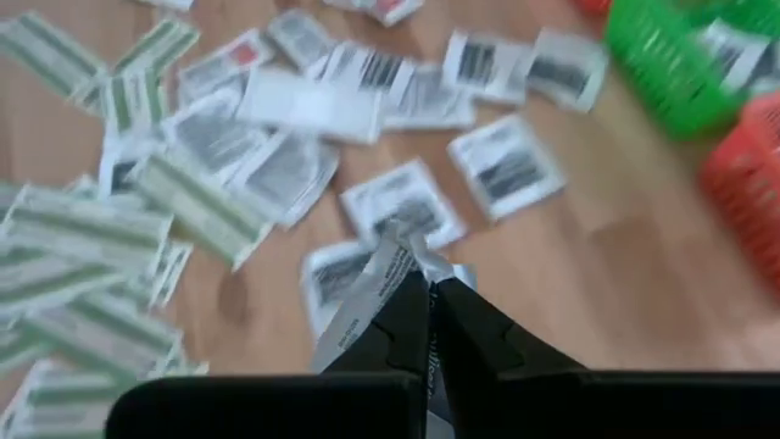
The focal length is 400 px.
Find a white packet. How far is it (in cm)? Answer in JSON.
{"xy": [502, 159], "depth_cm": 23.9}
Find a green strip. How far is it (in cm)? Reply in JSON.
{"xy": [163, 28], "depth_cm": 28.0}
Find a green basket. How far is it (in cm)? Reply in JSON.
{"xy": [675, 77], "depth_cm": 22.1}
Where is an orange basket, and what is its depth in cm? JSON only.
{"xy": [740, 170], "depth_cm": 19.8}
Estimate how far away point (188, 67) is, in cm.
26.6
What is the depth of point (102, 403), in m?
0.193
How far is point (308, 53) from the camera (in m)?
0.268
